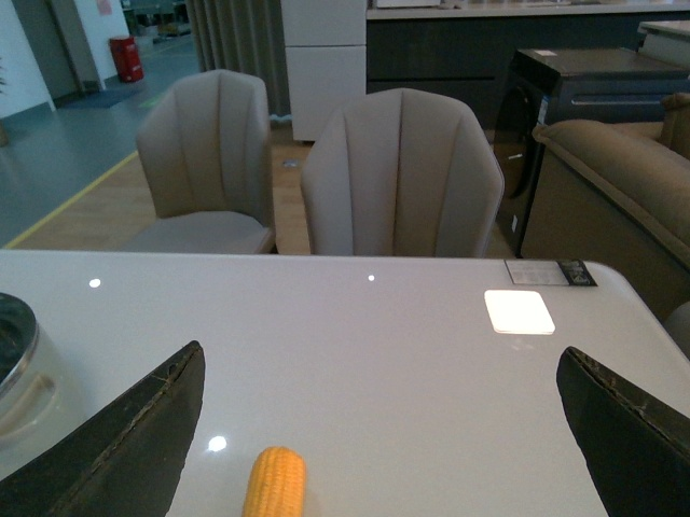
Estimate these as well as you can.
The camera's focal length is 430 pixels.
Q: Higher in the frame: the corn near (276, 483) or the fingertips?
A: the fingertips
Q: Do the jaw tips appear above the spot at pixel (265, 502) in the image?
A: yes
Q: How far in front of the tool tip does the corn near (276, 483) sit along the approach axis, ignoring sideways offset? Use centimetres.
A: 15.0
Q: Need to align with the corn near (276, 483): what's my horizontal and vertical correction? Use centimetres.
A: 6.8 to the left and 28.2 down
